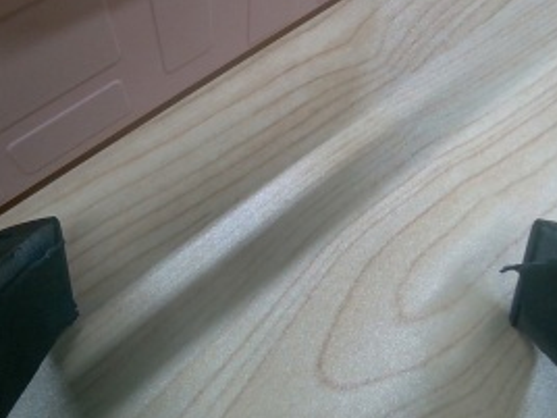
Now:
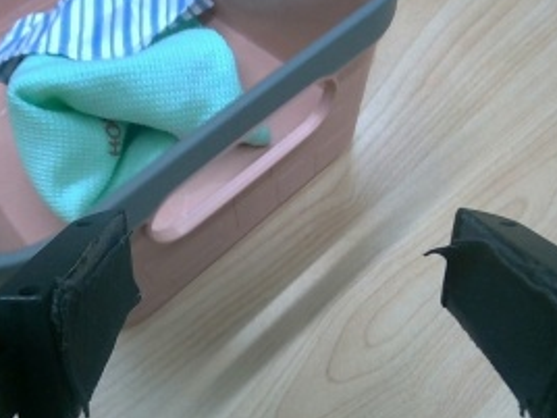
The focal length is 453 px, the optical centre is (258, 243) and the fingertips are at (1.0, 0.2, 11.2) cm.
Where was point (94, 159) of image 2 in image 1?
out of view
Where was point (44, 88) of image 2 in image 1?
out of view
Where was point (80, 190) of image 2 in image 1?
out of view
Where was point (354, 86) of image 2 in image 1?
out of view
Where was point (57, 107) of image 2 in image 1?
out of view
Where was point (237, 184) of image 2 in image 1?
out of view
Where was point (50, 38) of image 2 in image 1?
out of view
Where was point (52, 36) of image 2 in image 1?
out of view
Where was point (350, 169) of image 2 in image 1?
[379, 8]
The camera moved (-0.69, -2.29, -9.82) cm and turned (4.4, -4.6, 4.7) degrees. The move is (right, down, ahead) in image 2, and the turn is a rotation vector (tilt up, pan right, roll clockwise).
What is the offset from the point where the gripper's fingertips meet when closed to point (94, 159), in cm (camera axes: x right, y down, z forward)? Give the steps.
Same point in image 1: out of view, so can't triangulate
Depth ≈ 21.3 cm
Right of the camera = (x - centre x) × depth / focal length = (94 - 258) × 21.3 / 453 = -7.7 cm
Down from the camera = (y - centre y) × depth / focal length = (159 - 243) × 21.3 / 453 = -3.9 cm
From the fingertips = (right, down, depth) - fingertips = (-7.7, -3.9, 21.3) - (1.0, 0.2, 11.2) = (-8.7, -4.1, 10.1) cm
Would the fingertips close on that exact spot? no
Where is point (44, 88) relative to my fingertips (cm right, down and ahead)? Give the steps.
Same point in image 1: out of view, so can't triangulate
Depth ≈ 19.7 cm
Right of the camera = (x - centre x) × depth / focal length = (44 - 258) × 19.7 / 453 = -9.3 cm
Down from the camera = (y - centre y) × depth / focal length = (88 - 243) × 19.7 / 453 = -6.7 cm
From the fingertips = (right, down, depth) - fingertips = (-9.3, -6.7, 19.7) - (1.0, 0.2, 11.2) = (-10.3, -6.9, 8.5) cm
Would the fingertips close on that exact spot? no
